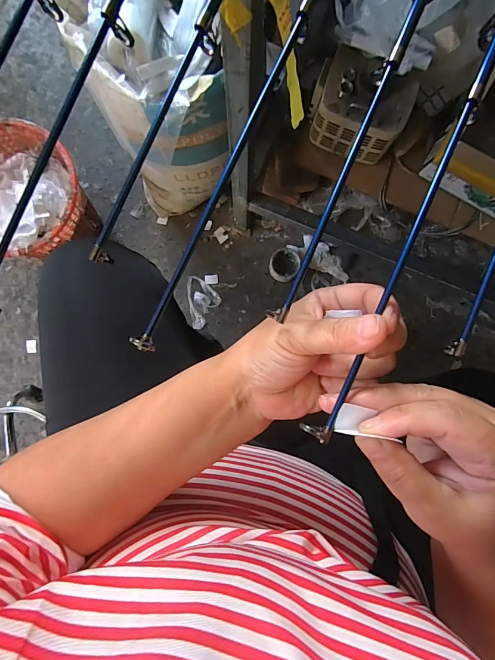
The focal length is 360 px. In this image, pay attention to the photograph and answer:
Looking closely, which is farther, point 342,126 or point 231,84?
point 342,126

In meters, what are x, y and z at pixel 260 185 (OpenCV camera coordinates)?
(0.036, -0.390, 0.973)

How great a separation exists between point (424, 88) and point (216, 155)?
1.763ft

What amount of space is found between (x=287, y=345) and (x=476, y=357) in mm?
1017

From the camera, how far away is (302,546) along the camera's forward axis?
0.774ft

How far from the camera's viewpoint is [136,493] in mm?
246

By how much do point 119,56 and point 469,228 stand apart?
83.6 cm

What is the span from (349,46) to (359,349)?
851 mm

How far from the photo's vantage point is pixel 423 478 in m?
0.175

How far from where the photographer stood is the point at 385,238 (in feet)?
3.273

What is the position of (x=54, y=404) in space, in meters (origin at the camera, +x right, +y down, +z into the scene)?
(-0.226, 0.087, 0.420)

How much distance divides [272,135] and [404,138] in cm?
31.6

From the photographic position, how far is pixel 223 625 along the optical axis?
0.154m

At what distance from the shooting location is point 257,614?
0.161m

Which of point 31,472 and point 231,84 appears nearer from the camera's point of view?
point 31,472

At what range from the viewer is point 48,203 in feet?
2.587

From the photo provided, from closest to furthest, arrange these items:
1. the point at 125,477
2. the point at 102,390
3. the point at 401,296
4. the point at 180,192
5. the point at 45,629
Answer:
1. the point at 45,629
2. the point at 125,477
3. the point at 102,390
4. the point at 180,192
5. the point at 401,296

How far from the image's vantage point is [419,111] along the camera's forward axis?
0.845 metres

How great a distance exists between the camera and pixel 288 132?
2.947ft

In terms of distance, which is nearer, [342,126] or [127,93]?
[127,93]

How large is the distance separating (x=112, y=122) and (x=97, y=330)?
48.6 centimetres

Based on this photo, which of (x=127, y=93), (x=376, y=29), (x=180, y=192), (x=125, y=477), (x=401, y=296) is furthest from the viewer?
(x=401, y=296)

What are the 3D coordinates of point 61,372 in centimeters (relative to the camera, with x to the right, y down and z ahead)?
(-22.3, 5.1, 42.9)
